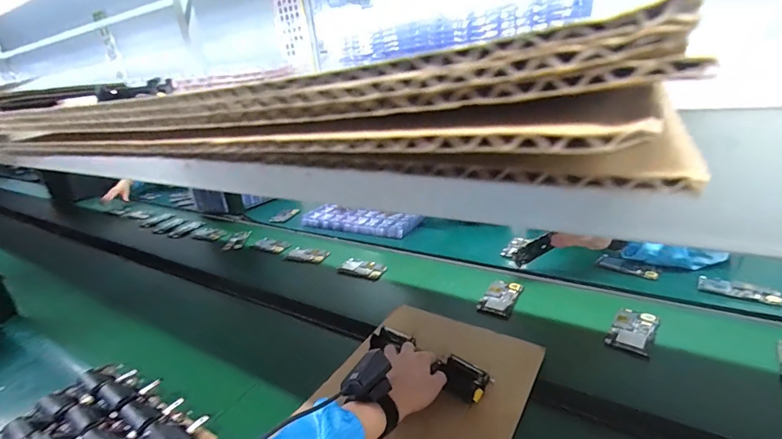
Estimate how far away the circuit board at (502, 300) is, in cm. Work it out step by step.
Edges: (515, 282), (497, 316)
True span ≈ 8.3 cm
Apparent span = √((515 - 497)² + (316 - 282)²) = 38 px
Focal length ≈ 380 px
Depth = focal length × true span / apparent span = 380 × 8.3 / 38 = 83.0 cm
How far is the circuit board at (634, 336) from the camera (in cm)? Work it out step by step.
Edges: (611, 323), (655, 338)
True span ≈ 8.3 cm
Apparent span = √((655 - 611)² + (338 - 323)²) = 46 px
Depth = focal length × true span / apparent span = 380 × 8.3 / 46 = 68.6 cm
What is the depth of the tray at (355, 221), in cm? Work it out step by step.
Edges: (304, 214), (415, 228)
True span ≈ 37.3 cm
Apparent span = √((415 - 304)² + (228 - 214)²) = 112 px
Depth = focal length × true span / apparent span = 380 × 37.3 / 112 = 126.6 cm
